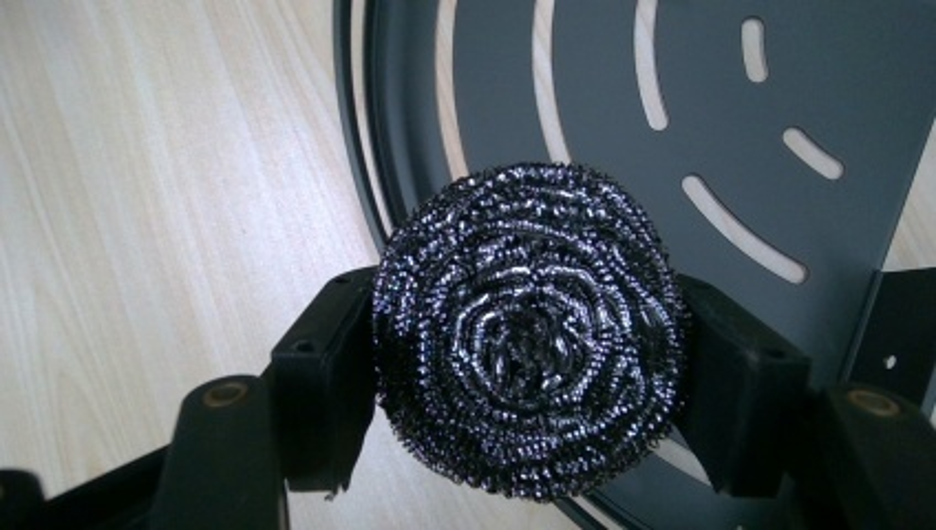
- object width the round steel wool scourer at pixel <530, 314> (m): 0.044
